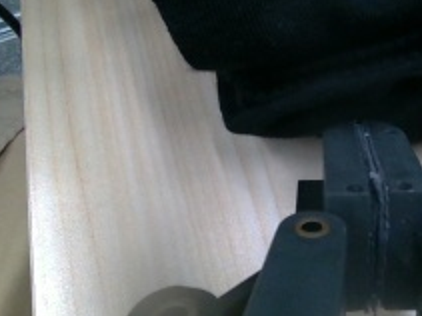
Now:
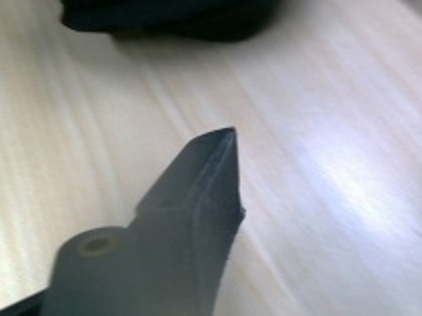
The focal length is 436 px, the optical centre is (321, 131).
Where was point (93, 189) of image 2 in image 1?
[254, 218]
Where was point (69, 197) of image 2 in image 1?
[228, 223]
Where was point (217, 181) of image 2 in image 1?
on the gripper
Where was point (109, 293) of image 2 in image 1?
on the gripper
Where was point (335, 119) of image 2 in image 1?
out of view
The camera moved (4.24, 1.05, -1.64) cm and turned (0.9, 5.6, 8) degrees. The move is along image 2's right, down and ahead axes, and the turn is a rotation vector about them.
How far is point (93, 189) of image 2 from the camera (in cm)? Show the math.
Same point in image 1: (254, 218)
Lens distortion: small
Corrected for the turn = (254, 218) rotated by (-0.9, -5.6, -8) degrees = (223, 239)
Parallax in x = 223 - 93 = 130 px
Pixels from centre = 223 - 321 = -98 px
Depth = (focal length * move right - pixels from centre * move ahead) / parallax = (436 * 4.24 - (-98) * (-1.64)) / 130 = (1848.64 - 160.72) / 130 = 1687.92 / 130 = 13.0 cm
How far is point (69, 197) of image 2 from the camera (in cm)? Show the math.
Same point in image 1: (228, 223)
Lens distortion: small
Corrected for the turn = (228, 223) rotated by (-0.9, -5.6, -8) degrees = (197, 248)
Parallax in x = 197 - 69 = 128 px
Pixels from centre = 197 - 321 = -124 px
Depth = (focal length * move right - pixels from centre * move ahead) / parallax = (436 * 4.24 - (-124) * (-1.64)) / 128 = (1848.64 - 203.36) / 128 = 1645.28 / 128 = 12.9 cm
